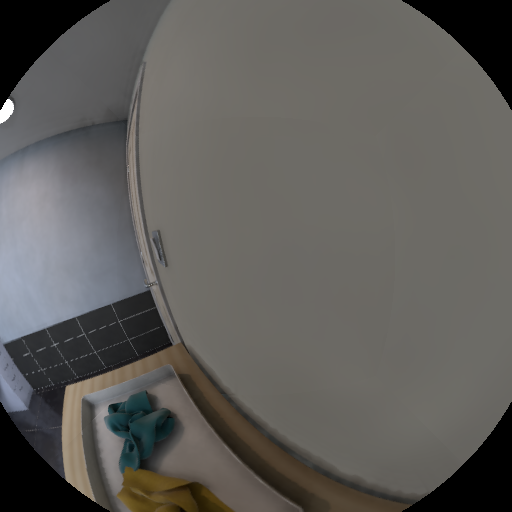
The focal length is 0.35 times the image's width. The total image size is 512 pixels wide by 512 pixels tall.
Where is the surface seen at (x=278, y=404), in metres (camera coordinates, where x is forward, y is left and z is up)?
(0.166, -0.028, -0.185)

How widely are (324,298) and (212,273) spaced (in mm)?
125

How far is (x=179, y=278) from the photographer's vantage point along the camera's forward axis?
0.310 m

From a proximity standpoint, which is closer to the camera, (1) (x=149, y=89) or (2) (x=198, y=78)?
(2) (x=198, y=78)

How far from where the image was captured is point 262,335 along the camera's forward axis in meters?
0.141

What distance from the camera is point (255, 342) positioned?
15.4 cm

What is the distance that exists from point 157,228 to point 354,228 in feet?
1.344

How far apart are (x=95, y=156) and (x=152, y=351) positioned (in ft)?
6.916

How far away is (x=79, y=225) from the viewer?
102.0cm

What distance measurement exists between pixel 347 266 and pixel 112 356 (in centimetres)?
223.8

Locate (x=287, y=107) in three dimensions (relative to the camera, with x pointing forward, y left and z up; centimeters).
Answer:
(6.6, -1.6, 7.4)

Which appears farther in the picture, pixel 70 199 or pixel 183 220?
pixel 70 199

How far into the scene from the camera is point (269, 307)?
12.2 cm

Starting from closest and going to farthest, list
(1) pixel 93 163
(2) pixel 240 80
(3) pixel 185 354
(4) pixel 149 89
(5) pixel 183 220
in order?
(2) pixel 240 80 → (5) pixel 183 220 → (4) pixel 149 89 → (3) pixel 185 354 → (1) pixel 93 163

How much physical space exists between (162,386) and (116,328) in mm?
1498

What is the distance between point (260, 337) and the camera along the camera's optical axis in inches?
5.69

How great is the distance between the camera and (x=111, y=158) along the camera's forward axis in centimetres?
111.6

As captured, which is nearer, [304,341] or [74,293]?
[304,341]

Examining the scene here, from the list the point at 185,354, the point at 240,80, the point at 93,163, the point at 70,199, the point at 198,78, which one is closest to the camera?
the point at 240,80

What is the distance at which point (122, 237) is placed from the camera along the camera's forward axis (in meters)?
1.334

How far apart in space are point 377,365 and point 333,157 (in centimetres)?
10.4

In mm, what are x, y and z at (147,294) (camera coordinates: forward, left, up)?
(1533, 1096, -389)

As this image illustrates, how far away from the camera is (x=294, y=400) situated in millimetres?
135
